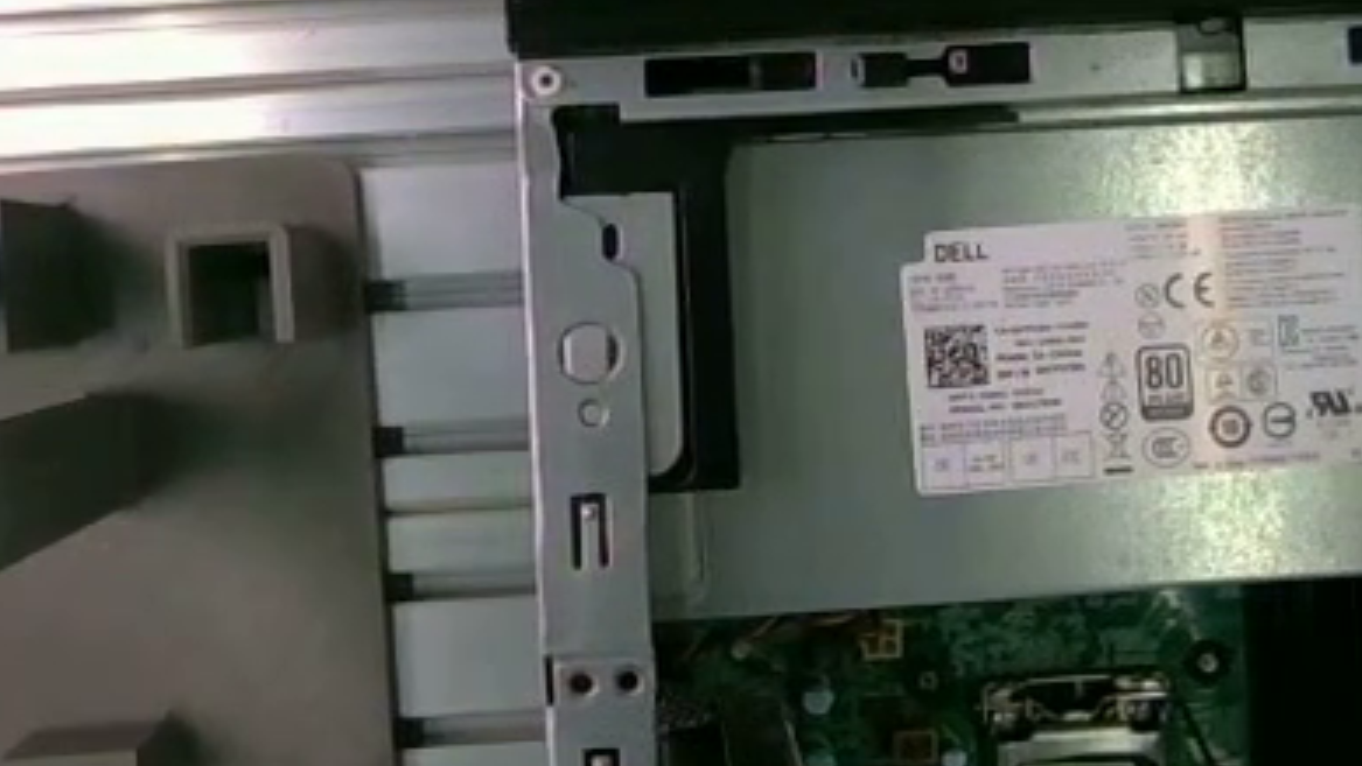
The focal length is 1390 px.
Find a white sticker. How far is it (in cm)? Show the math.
Location: (1136, 348)
Edge pixels: (1129, 221), (1149, 475)
Size in the image = sqrt((1149 - 1129)^2 + (475 - 221)^2) = 255 px
Actual size: about 4.1 cm
Depth = focal length * actual size / size in the image = 1390 * 4.1 / 255 = 22.3 cm
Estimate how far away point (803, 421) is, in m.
0.222
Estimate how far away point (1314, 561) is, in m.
0.224
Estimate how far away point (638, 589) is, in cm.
20.7
